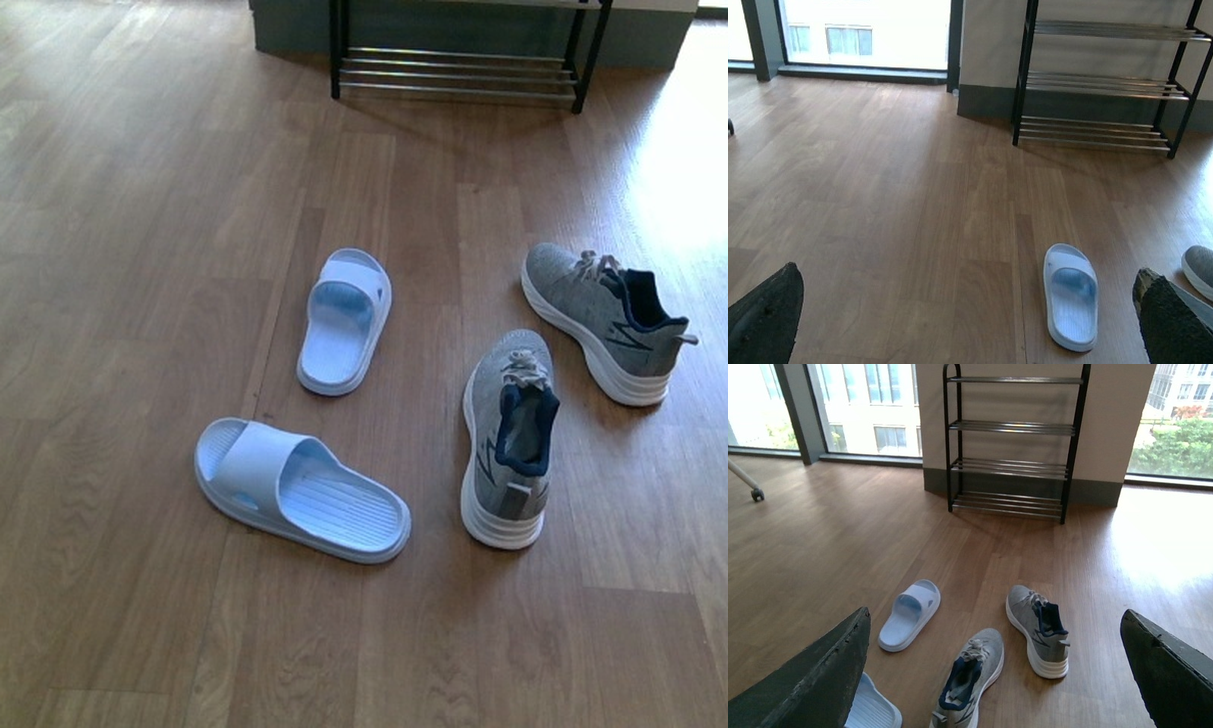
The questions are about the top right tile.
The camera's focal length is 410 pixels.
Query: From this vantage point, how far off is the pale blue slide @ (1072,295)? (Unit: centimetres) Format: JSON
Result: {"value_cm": 69.5}
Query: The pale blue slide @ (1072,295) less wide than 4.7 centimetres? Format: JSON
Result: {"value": false}
